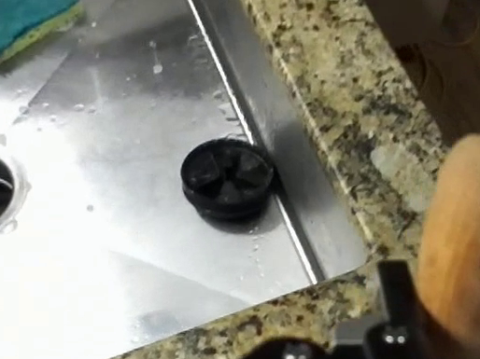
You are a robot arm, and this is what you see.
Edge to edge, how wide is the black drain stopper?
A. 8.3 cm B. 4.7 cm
A. 8.3 cm
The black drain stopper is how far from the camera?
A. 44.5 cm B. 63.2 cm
B. 63.2 cm
